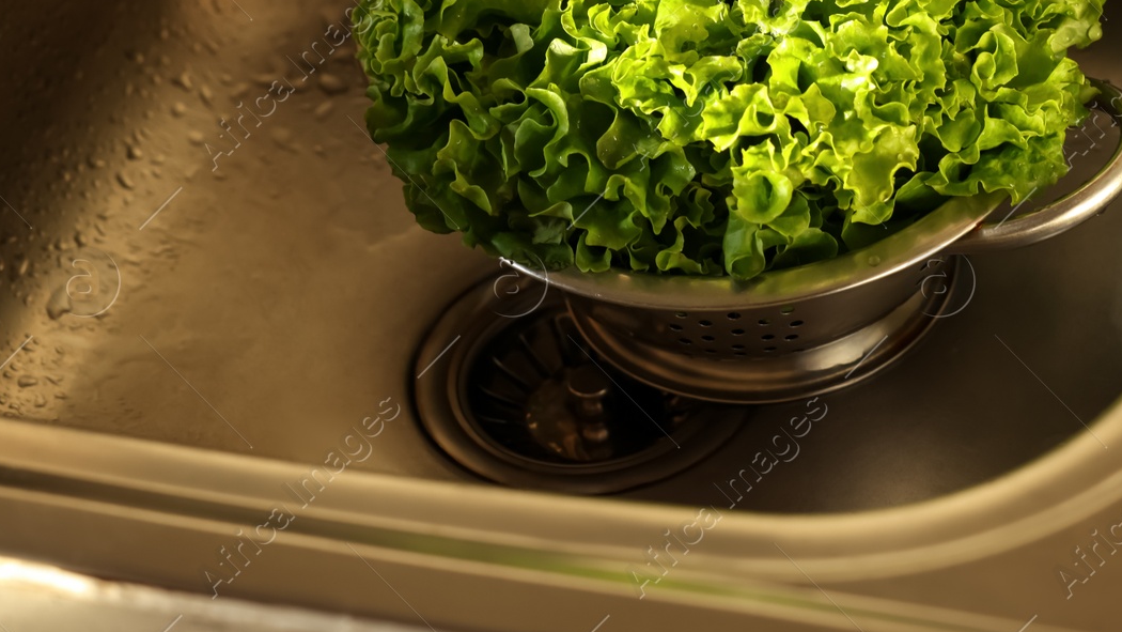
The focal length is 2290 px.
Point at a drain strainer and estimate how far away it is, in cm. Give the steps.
Pixel: (550, 399)
Endpoints: (423, 348), (700, 458)
Size in pixels = √((700 − 423)² + (458 − 348)²) = 298 px
Physical size ≈ 11.0 cm
Distance = focal length × physical size ÷ size in pixels = 2290 × 11.0 ÷ 298 = 84.5 cm
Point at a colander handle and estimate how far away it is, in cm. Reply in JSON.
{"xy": [1075, 201], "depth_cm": 72.7}
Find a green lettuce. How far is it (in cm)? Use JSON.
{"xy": [683, 35], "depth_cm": 70.0}
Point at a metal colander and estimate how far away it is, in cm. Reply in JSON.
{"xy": [819, 296], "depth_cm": 72.3}
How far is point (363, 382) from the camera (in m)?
0.85
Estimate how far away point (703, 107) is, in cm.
69.3
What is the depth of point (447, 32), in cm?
73.1
